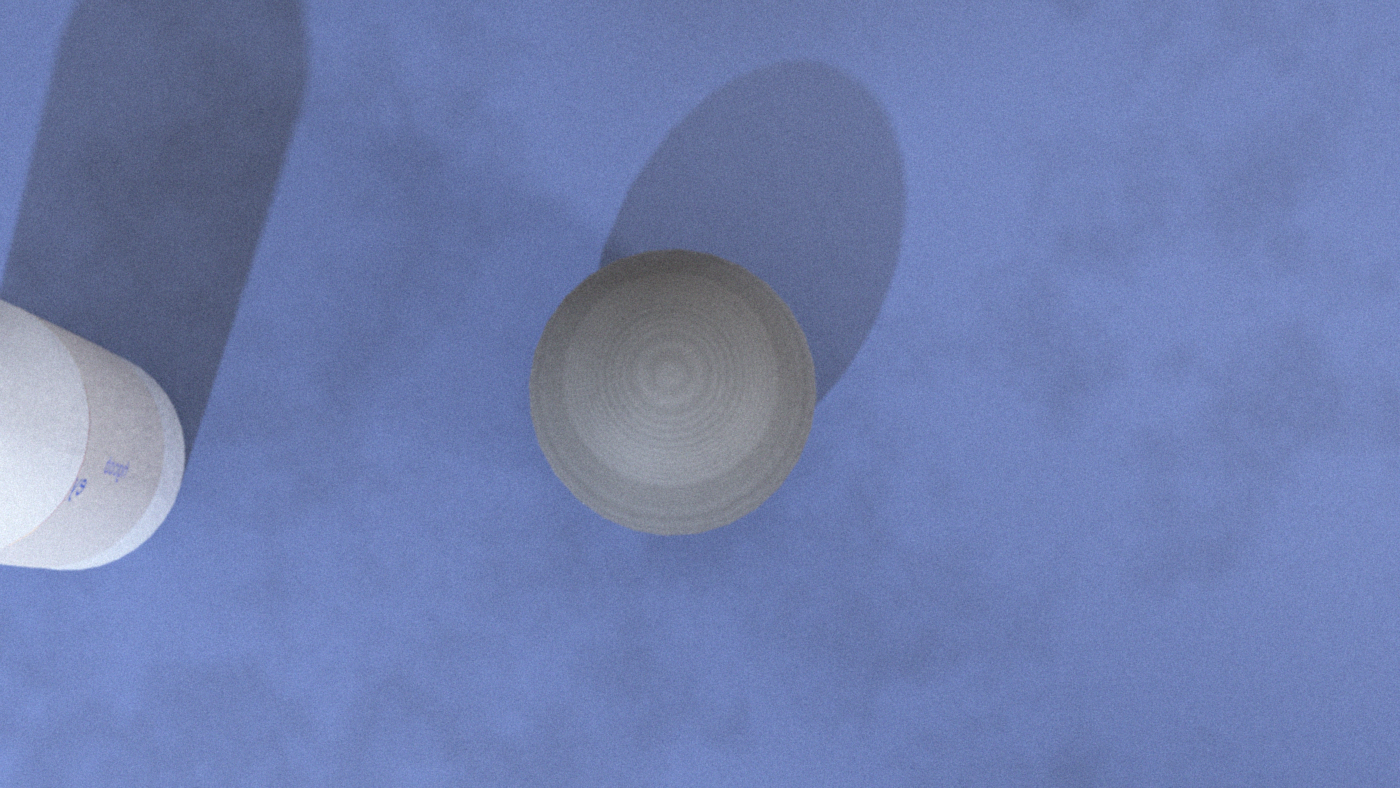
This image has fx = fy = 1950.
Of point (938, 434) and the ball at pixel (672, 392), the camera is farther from point (938, 434).
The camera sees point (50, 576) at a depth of 39.3 cm.
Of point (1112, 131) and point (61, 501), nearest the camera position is point (61, 501).
